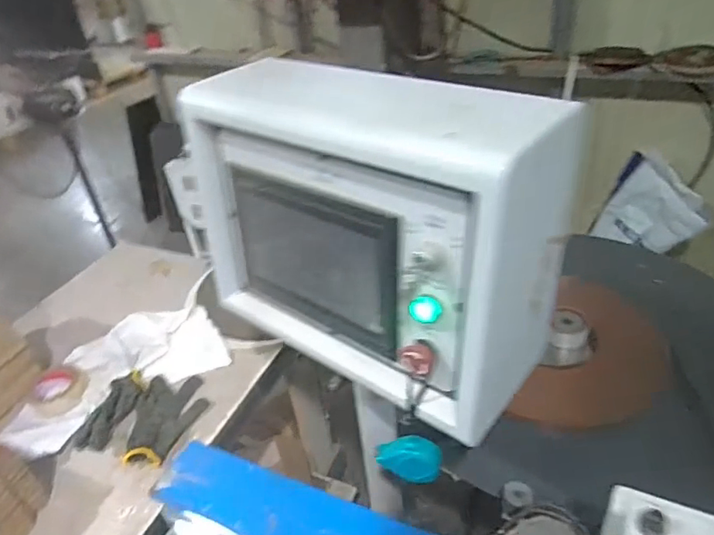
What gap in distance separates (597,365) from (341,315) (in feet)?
1.818

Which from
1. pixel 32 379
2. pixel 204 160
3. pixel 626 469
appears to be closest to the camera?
pixel 204 160

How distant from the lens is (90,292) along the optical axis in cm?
142.8

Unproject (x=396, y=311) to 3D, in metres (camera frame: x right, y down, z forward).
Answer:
(0.044, 0.049, 0.591)

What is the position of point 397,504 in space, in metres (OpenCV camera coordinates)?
(0.075, 0.445, 0.997)

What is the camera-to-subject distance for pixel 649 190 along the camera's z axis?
1895 mm

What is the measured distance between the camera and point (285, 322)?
769 millimetres

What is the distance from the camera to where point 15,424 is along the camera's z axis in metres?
1.034

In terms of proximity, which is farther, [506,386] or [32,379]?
[32,379]

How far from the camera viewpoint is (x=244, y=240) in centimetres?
75.5

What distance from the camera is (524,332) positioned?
59.5 cm

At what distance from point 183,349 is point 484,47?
5.598 ft

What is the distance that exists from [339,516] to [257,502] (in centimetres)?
12.0

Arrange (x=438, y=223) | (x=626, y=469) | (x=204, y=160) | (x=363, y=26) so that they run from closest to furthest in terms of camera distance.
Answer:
1. (x=438, y=223)
2. (x=204, y=160)
3. (x=626, y=469)
4. (x=363, y=26)

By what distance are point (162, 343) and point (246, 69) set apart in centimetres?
71.0

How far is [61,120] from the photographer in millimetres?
2406

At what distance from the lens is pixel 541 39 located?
2044 mm

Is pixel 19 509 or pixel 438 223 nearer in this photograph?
pixel 438 223

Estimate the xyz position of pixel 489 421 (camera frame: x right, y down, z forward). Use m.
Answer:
(0.149, 0.173, 0.597)

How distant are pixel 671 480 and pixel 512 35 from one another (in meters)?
1.764

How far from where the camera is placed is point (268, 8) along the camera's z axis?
2.402m

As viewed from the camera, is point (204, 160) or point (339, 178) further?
point (204, 160)

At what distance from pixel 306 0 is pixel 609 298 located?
186.2 centimetres
